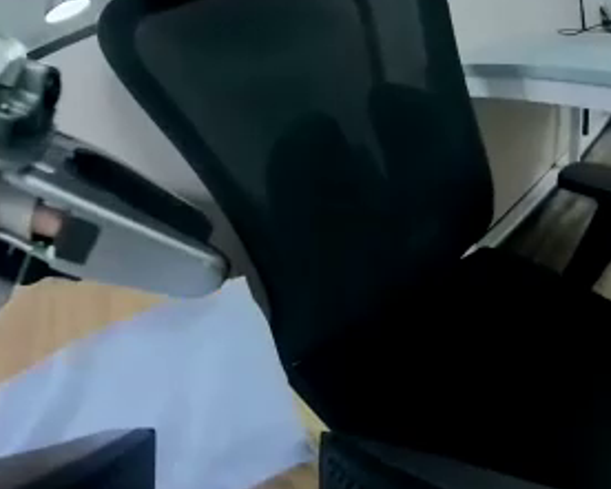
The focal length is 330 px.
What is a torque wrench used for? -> It is used to tighten a bolt or nut to a set amount of turning force.
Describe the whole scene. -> A black chair with a mesh back fills much of the view, with a pale desk behind it on the right. A grey mechanical device reaches in from the left, above a white sheet lying on a light wood-coloured surface. Two dark gripper tips show along the bottom edge.
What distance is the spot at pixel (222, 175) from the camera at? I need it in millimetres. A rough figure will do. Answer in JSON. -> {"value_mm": 393}
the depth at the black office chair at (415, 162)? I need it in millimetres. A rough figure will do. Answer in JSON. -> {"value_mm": 506}
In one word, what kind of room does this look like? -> Office
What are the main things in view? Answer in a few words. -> Chair, robotic device, white sheet, desk
